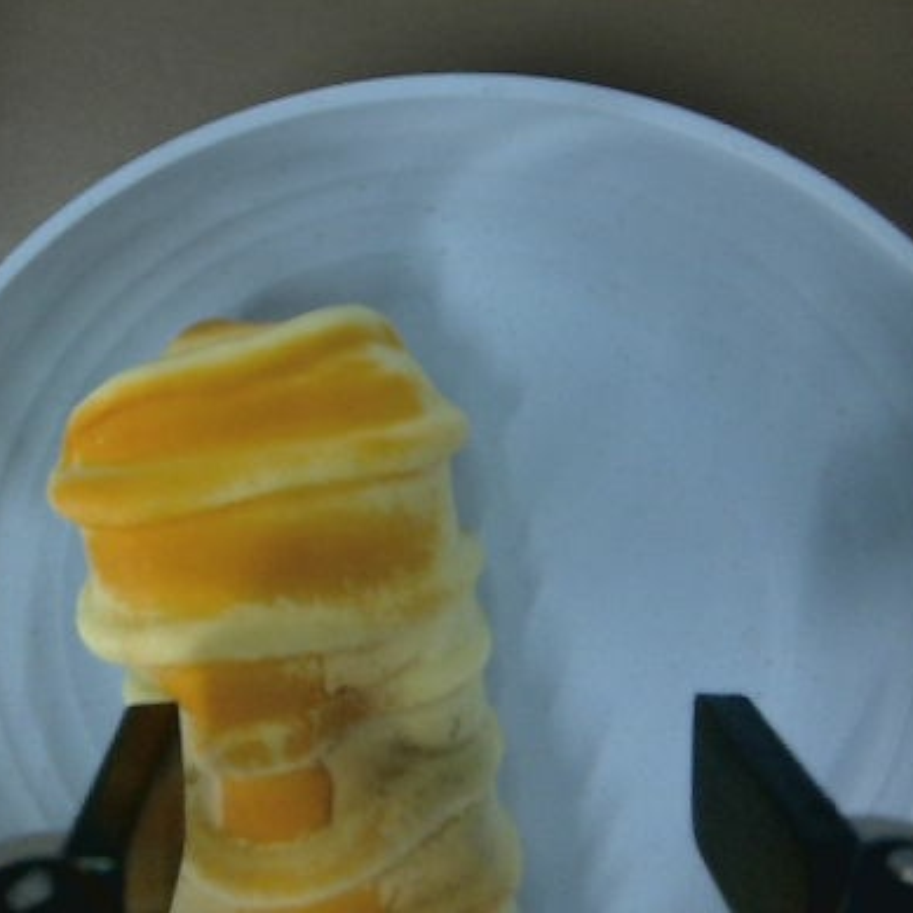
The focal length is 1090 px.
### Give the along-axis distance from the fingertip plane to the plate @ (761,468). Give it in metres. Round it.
0.03 m.

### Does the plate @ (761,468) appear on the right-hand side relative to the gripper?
Yes.

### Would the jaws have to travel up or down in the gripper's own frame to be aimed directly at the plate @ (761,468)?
Up.

